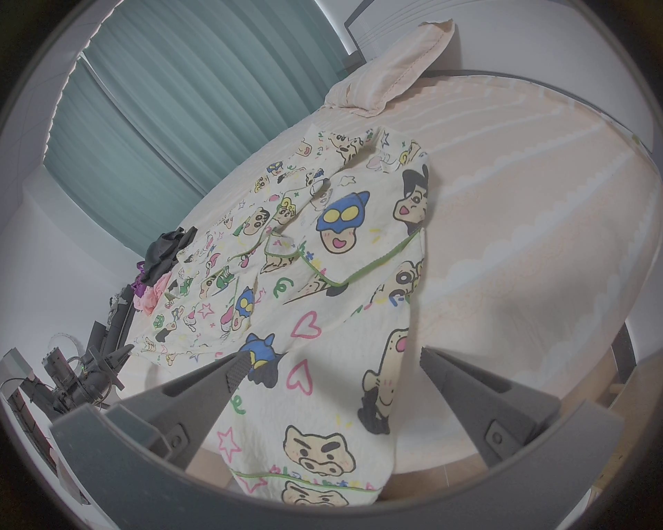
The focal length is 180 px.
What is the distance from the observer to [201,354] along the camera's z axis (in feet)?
0.538

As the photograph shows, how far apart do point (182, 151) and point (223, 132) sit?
1.448 feet

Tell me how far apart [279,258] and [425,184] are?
163 mm

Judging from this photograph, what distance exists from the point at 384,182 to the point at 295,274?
10.8 cm

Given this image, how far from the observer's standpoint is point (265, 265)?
197mm

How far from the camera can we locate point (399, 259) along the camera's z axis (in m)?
0.125

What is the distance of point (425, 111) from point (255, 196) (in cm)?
39.9

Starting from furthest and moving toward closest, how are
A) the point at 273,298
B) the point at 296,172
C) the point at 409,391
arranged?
the point at 296,172 > the point at 273,298 > the point at 409,391

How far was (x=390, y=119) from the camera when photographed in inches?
11.79

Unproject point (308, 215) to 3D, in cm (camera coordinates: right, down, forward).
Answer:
(-3.0, -6.5, 22.8)

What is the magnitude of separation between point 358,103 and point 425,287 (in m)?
0.571

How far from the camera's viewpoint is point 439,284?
0.348 ft

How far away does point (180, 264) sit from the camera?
42.8 cm

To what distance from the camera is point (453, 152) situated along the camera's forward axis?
0.163m

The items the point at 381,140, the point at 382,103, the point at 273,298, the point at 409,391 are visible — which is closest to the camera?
the point at 409,391

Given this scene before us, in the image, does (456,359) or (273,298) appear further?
(273,298)

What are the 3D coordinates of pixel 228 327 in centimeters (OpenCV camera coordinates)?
(-11.4, 7.0, 17.7)

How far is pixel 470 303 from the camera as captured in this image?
0.295 ft

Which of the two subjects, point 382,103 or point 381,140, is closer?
point 381,140

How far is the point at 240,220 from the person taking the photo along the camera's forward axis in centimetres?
33.8

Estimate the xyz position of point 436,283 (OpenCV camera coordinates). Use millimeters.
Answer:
(69, 12, 107)

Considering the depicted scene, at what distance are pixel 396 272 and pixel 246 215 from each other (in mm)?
328

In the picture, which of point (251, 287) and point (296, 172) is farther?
point (296, 172)
